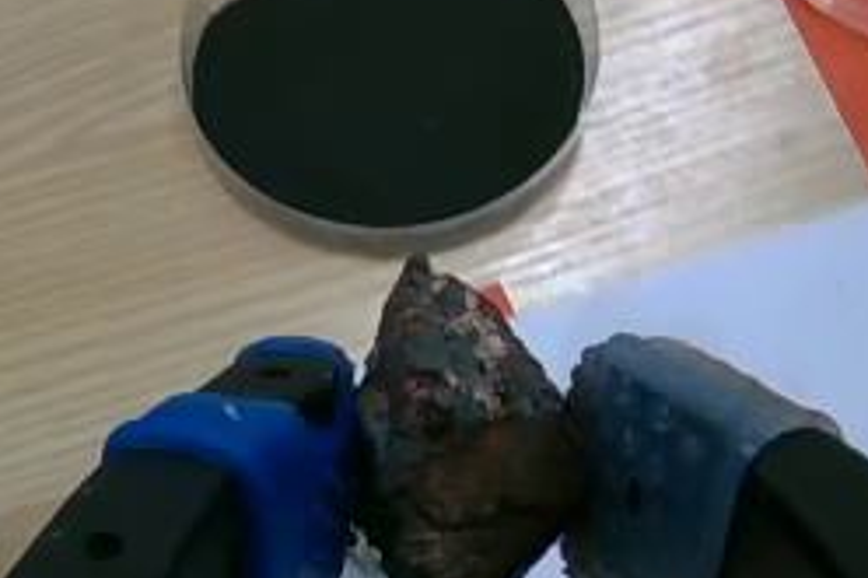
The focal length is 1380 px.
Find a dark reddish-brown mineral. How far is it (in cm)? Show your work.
Position in the image: (477, 471)
Edge pixels: (372, 357), (532, 561)
Apparent size = √((532 - 372)² + (561 - 357)²) = 259 px
Real size ≈ 2.7 cm
Distance = focal length × real size / apparent size = 1380 × 2.7 / 259 = 14.4 cm
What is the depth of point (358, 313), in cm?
28.2
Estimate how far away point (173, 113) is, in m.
0.298
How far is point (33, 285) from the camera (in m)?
0.287
